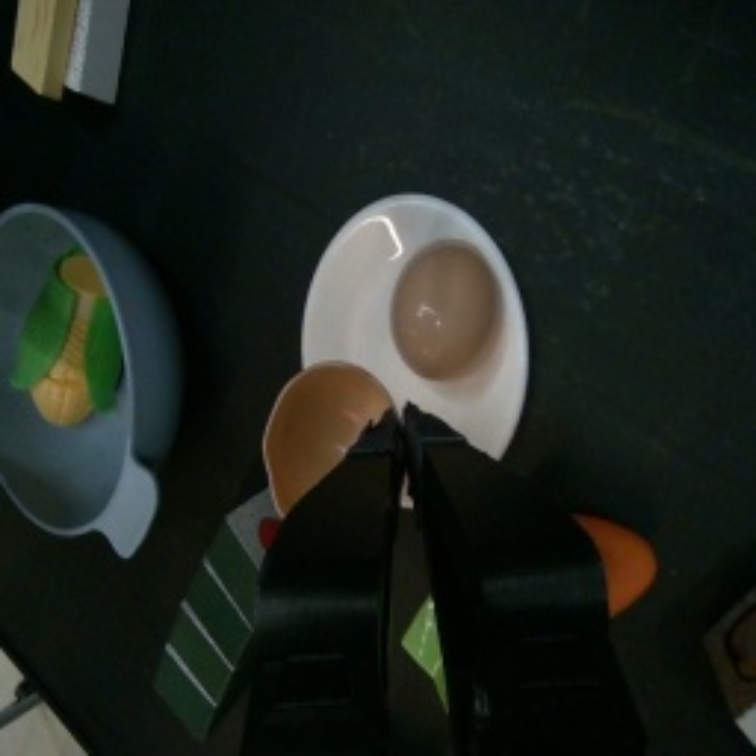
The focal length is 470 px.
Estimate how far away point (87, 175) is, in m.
0.283
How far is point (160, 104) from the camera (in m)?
0.255
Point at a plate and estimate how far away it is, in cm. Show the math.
Location: (346, 311)
Opposite edges: (322, 256), (526, 357)
Size in the image = sqrt((526 - 322)^2 + (357 - 256)^2) = 228 px
Real size: about 9.3 cm
Distance from the camera = focal length * real size / size in the image = 470 * 9.3 / 228 = 19.2 cm
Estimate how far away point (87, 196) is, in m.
0.286
